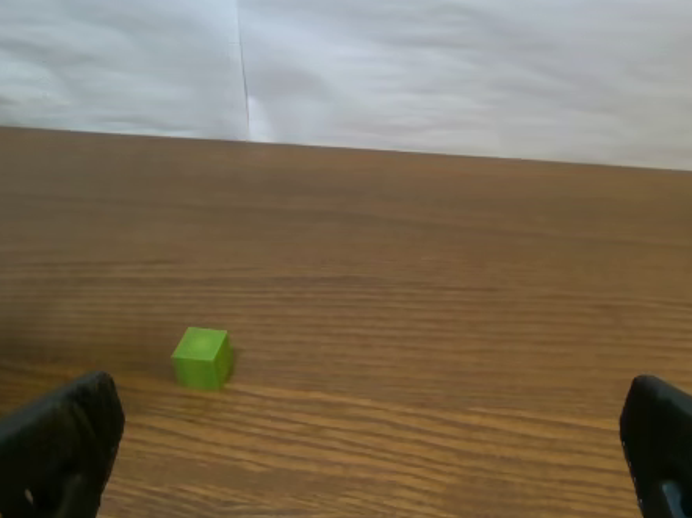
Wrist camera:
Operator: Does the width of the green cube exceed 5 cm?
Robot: nope
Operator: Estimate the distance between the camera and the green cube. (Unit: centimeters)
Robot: roughly 30.8 cm
